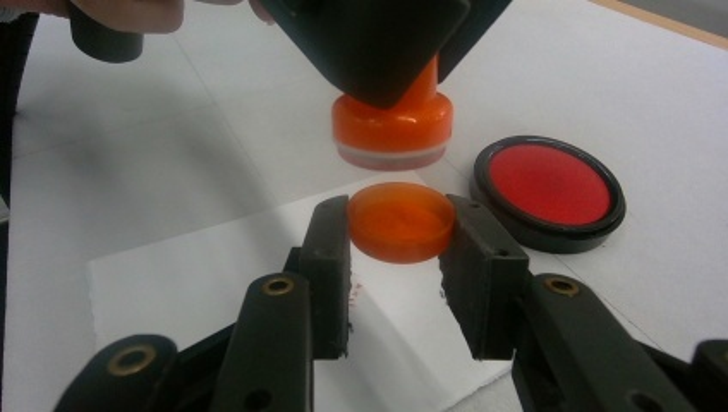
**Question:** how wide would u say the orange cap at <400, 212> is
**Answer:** Just about 2.2 cm.

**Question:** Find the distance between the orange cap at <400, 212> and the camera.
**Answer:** About 8.1 cm.

